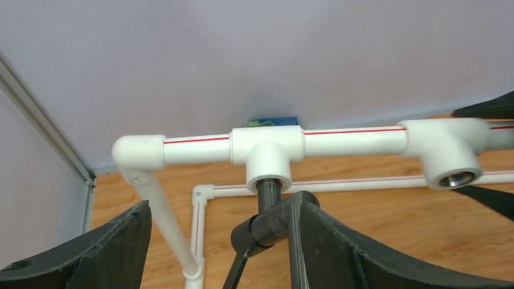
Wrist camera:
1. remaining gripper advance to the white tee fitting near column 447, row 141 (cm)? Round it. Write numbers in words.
nine centimetres
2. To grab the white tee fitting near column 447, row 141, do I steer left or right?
right
